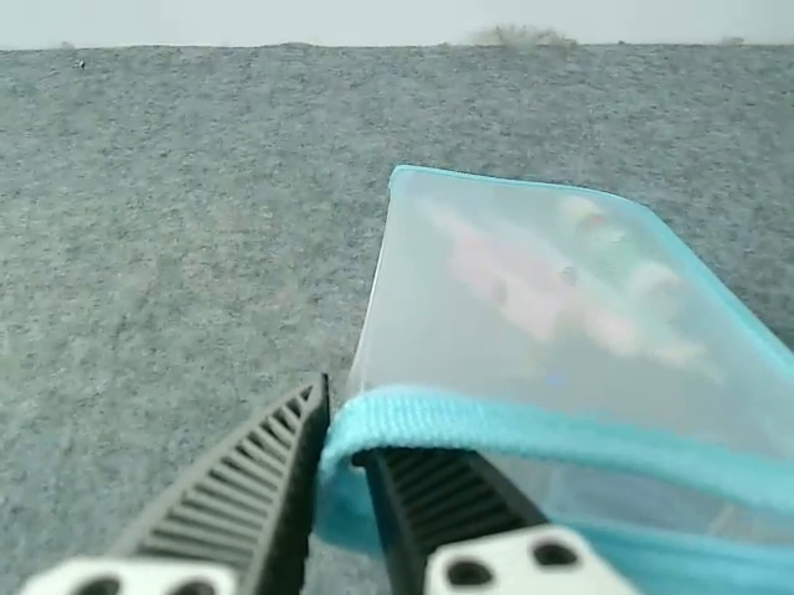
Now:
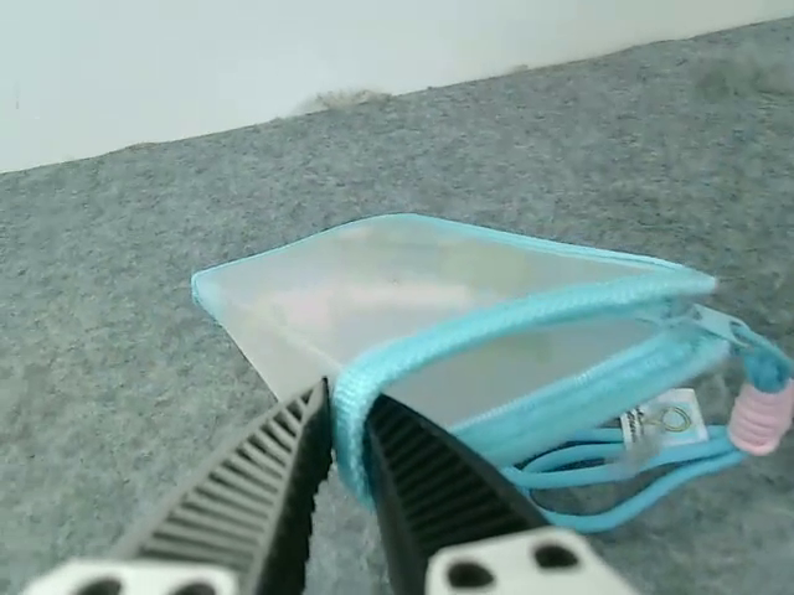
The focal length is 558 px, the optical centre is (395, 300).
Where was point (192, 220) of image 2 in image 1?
[341, 138]
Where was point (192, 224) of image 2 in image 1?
[340, 143]
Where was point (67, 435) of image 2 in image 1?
[190, 337]
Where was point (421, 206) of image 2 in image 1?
[593, 178]
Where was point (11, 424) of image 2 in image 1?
[138, 311]
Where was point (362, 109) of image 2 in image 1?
[541, 53]
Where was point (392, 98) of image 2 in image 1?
[577, 46]
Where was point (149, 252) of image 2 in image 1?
[293, 163]
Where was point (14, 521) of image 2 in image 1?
[126, 412]
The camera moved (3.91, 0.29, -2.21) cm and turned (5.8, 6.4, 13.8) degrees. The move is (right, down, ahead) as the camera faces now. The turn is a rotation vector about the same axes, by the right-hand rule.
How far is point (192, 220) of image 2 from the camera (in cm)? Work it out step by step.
Same point in image 1: (341, 138)
Lens distortion: small
Without the rotation = (341, 138) rotated by (-5.8, -6.4, -13.8) degrees = (249, 219)
Parallax in x = 249 - 192 = 57 px
Pixels from centre = 249 - 395 = -146 px
Depth = (focal length * move right - pixels from centre * move ahead) / parallax = (558 * 3.91 - (-146) * (-2.21)) / 57 = (2181.78 - 322.66) / 57 = 1859.12 / 57 = 32.6 cm
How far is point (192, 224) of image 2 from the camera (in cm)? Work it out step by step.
Same point in image 1: (340, 143)
Lens distortion: small
Without the rotation = (340, 143) rotated by (-5.8, -6.4, -13.8) degrees = (249, 224)
Parallax in x = 249 - 192 = 57 px
Pixels from centre = 249 - 395 = -146 px
Depth = (focal length * move right - pixels from centre * move ahead) / parallax = (558 * 3.91 - (-146) * (-2.21)) / 57 = (2181.78 - 322.66) / 57 = 1859.12 / 57 = 32.6 cm
